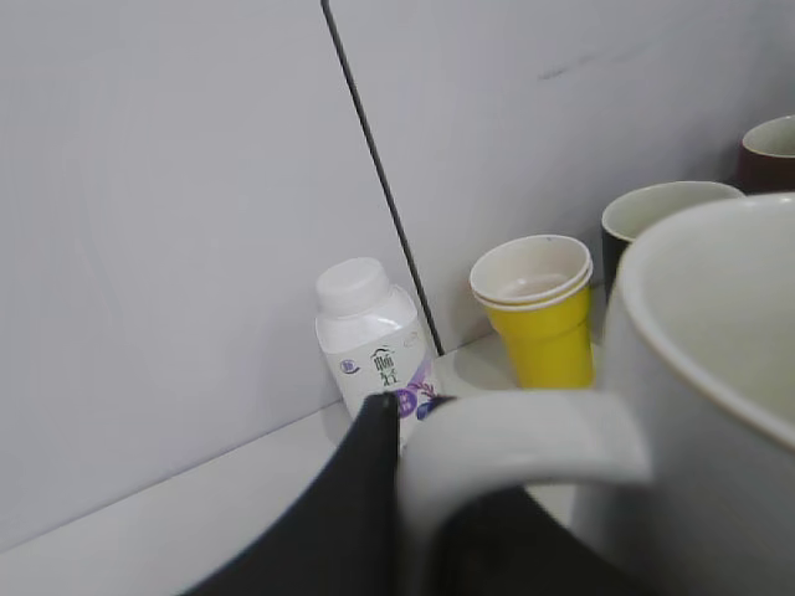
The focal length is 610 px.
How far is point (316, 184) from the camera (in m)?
0.387
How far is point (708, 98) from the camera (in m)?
0.458
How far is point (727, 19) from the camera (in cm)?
43.8
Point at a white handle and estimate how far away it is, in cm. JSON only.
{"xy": [478, 446], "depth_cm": 7.5}
